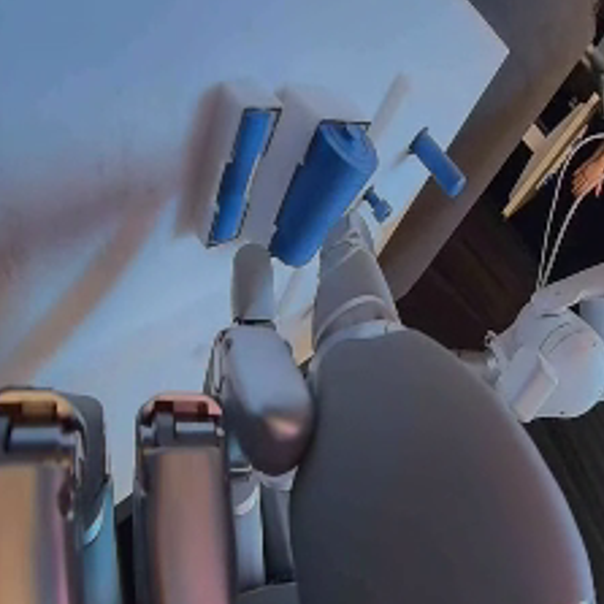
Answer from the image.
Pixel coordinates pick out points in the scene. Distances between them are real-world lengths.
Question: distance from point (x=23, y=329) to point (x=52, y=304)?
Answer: 0.5 in

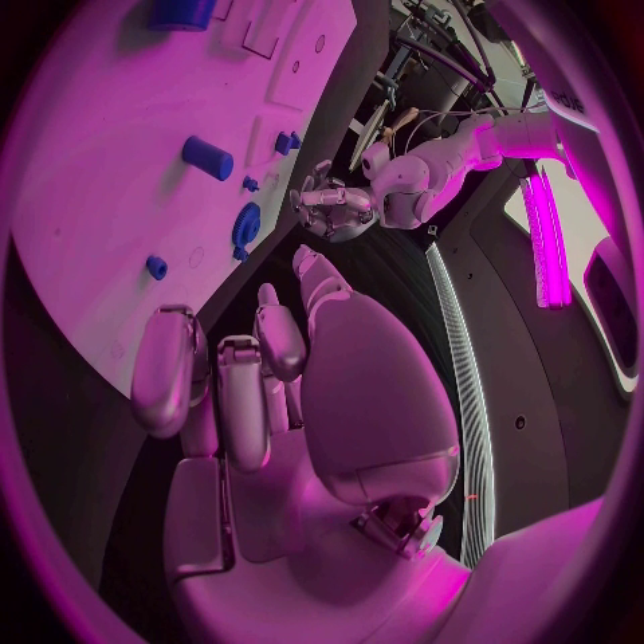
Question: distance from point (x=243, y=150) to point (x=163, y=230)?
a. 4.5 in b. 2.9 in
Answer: a. 4.5 in

